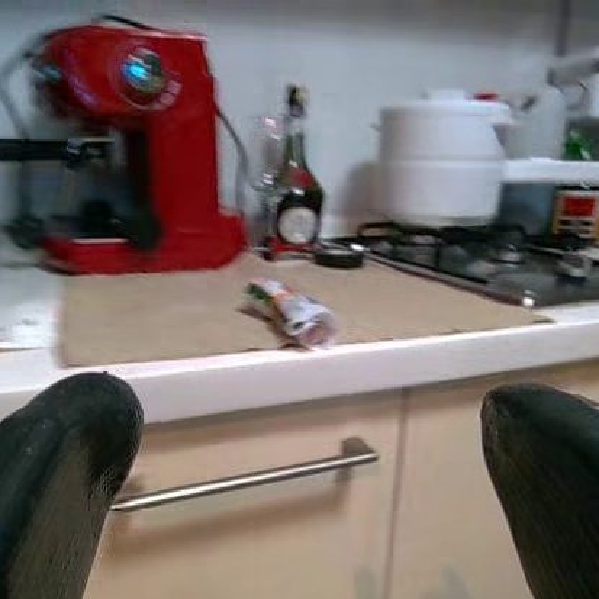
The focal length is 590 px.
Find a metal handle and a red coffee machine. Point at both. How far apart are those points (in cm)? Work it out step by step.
Metal handle: pixel (247, 477), depth ≈ 44.2 cm
Red coffee machine: pixel (116, 147), depth ≈ 76.3 cm
Gap across the image ≈ 39.8 cm
Depth gap = 76.3 - 44.2 = 32.1 cm
Distance = √(gap across the image² + depth gap²) = √(39.8² + 32.1²) = 51.1 cm
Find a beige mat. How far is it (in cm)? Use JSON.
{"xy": [224, 306], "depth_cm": 55.3}
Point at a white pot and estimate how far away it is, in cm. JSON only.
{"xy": [443, 153], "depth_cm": 83.7}
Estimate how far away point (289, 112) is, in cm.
88.1
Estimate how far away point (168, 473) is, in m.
0.43
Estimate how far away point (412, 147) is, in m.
0.85
